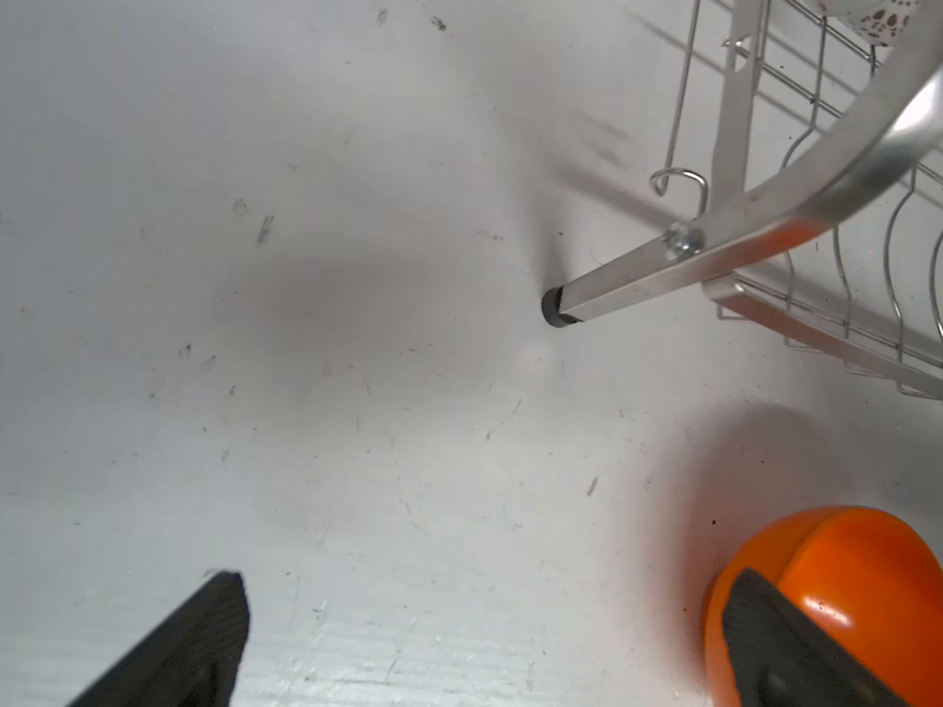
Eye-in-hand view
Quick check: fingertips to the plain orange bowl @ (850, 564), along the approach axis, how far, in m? Roughly 0.081 meters.
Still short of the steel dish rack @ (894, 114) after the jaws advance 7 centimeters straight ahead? Nope.
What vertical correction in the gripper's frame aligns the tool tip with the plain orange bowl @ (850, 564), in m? 0.099 meters down.
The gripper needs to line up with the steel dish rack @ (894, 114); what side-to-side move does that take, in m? 0.075 meters right.
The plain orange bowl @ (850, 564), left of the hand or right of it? Right.
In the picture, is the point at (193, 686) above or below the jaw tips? Below.
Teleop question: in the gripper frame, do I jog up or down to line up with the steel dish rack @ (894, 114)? Up.
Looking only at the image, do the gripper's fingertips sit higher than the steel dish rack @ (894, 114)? Nope.
